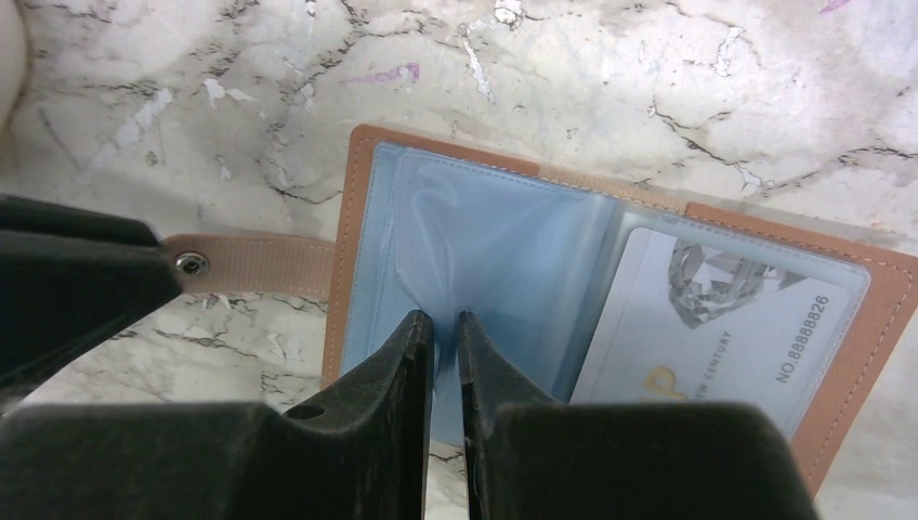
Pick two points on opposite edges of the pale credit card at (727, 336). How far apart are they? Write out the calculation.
Real size ≈ 6.3 cm
Endpoints: (605, 305), (828, 363)
Apparent size = sqrt((828 - 605)^2 + (363 - 305)^2) = 230 px
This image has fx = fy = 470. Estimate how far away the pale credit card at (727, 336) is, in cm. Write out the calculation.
Distance from the camera = focal length * real size / apparent size = 470 * 6.3 / 230 = 12.9 cm
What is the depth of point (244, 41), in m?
0.150
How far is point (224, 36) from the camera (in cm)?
15.1
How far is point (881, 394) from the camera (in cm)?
13.5
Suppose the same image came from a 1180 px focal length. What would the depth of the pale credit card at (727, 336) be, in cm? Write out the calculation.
Distance from the camera = focal length * real size / apparent size = 1180 * 6.3 / 230 = 32.3 cm
